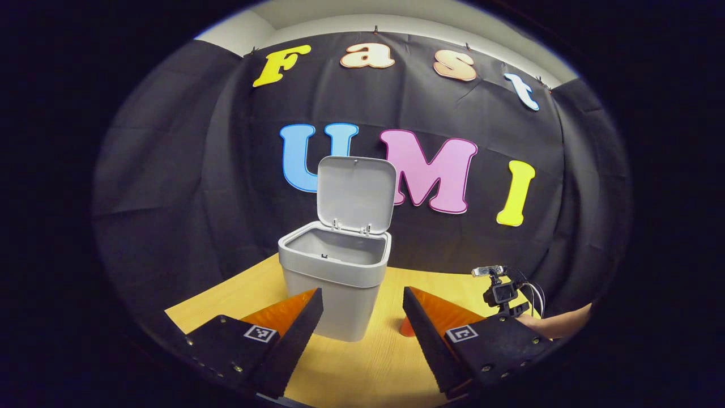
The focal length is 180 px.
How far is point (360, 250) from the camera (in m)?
0.495
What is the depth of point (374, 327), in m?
0.408
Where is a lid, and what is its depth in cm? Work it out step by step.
Position in the image: (355, 179)
Endpoints: (317, 190), (393, 197)
Span in the image = sqrt((393 - 317)**2 + (197 - 190)**2) = 76 px
Physical span ~ 19.5 cm
Depth = focal length * physical span / span in the image = 180 * 19.5 / 76 = 46.2 cm
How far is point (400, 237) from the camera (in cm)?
71.2
